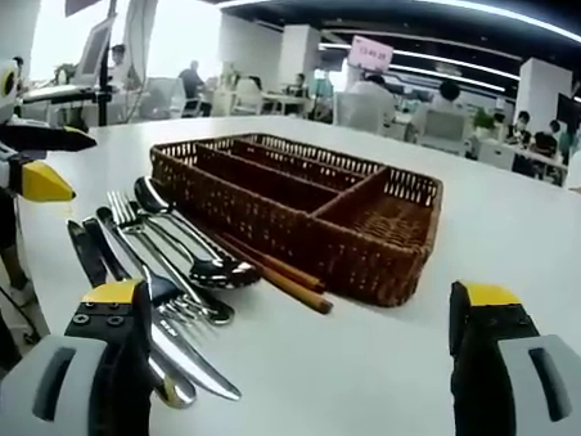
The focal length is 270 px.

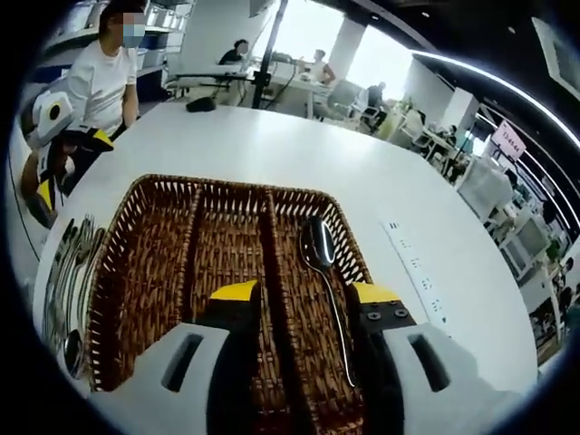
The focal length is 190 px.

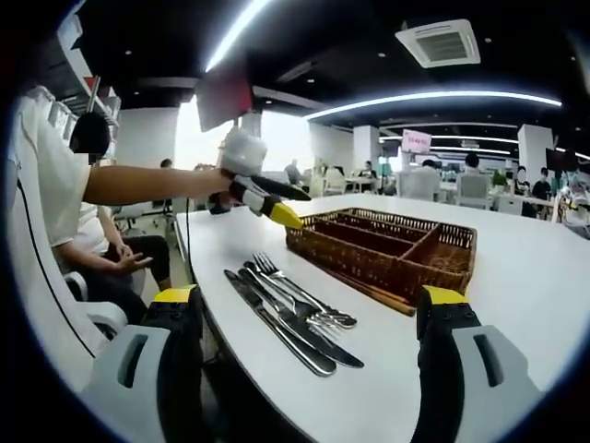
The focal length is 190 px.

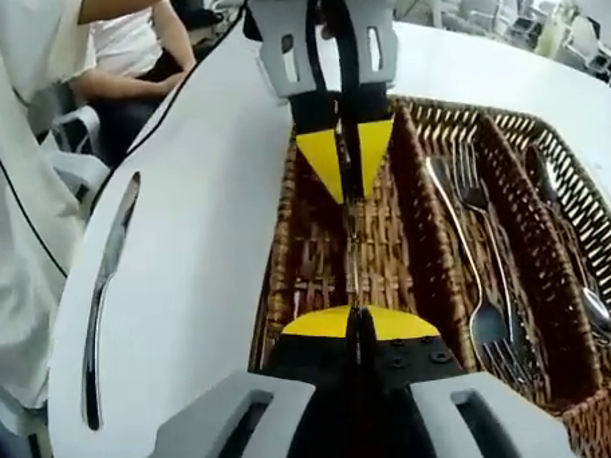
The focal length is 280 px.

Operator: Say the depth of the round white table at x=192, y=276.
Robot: 18.4cm or so.
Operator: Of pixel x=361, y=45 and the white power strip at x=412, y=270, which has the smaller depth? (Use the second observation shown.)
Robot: The white power strip at x=412, y=270 is the nearer one.
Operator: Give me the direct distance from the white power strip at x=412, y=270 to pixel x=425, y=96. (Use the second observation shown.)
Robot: Roughly 553.6cm.
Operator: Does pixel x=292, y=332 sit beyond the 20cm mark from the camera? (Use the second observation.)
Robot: No.
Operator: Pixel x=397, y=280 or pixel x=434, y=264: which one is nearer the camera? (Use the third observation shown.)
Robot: That would be pixel x=397, y=280.
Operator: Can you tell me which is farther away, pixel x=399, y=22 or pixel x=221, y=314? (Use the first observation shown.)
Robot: Pixel x=399, y=22 is further.
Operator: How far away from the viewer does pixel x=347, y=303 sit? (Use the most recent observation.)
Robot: 16.5cm from the camera.
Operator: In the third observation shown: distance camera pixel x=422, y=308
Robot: Close to 8.3cm.
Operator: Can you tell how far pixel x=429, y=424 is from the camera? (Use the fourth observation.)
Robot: 4.7cm, roughly.
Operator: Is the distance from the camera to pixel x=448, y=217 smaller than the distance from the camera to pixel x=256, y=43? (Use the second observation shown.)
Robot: Yes.
